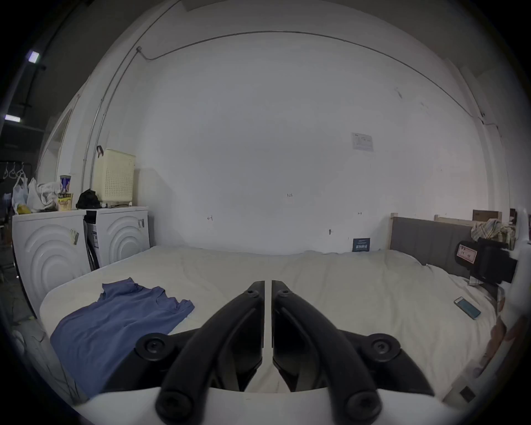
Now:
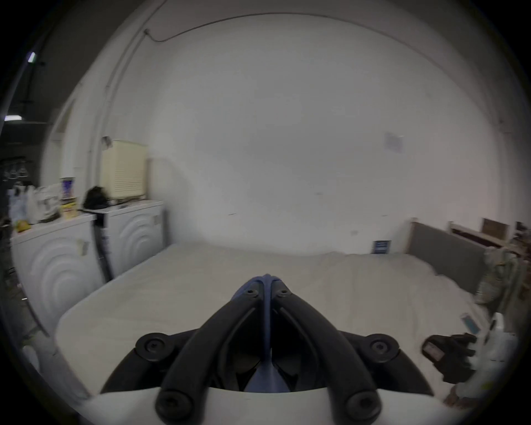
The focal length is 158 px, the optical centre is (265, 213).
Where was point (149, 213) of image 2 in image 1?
[135, 216]
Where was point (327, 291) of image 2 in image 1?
[294, 282]
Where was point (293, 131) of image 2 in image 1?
[264, 138]
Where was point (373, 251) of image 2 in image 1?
[353, 249]
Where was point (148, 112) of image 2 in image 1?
[138, 126]
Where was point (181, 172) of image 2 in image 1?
[165, 180]
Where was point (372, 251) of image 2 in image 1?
[352, 249]
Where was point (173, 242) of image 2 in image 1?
[156, 244]
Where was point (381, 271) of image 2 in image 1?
[357, 265]
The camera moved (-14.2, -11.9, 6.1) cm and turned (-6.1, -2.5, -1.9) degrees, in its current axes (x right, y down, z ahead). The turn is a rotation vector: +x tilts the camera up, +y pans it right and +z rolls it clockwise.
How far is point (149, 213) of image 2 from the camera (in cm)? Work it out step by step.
Same point in image 1: (135, 216)
Lens distortion: too large to triangulate
Depth by eye: about 98.1 cm
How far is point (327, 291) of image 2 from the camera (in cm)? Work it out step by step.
Same point in image 1: (294, 282)
Lens distortion: too large to triangulate
Depth by eye: about 67.0 cm
